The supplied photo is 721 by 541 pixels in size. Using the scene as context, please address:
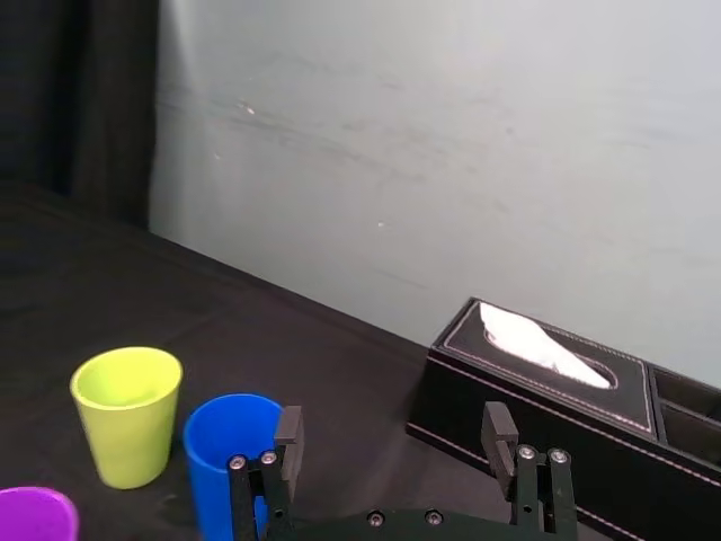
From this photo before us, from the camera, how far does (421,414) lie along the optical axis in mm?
388

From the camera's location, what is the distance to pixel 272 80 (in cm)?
82.6

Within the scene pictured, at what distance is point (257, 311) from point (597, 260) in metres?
0.496

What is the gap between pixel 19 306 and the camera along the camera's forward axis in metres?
0.469

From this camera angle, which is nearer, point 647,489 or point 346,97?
point 647,489

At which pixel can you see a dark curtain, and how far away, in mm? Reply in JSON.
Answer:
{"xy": [67, 102], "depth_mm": 811}

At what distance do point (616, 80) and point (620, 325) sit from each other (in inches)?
13.76

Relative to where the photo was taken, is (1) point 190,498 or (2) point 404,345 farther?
(2) point 404,345

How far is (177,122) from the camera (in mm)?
962

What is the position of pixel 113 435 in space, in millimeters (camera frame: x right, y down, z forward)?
(-156, 98, 272)

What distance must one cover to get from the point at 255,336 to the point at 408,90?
46.9cm

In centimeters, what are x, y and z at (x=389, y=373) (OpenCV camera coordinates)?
(2.6, 10.3, 47.8)

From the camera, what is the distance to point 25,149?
2.606 feet

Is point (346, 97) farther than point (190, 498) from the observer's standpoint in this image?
Yes

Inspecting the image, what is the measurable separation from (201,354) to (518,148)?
52.7cm

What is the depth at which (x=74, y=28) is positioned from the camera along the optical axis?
764mm

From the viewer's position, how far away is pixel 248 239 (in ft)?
3.158

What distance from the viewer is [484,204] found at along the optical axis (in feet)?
2.329
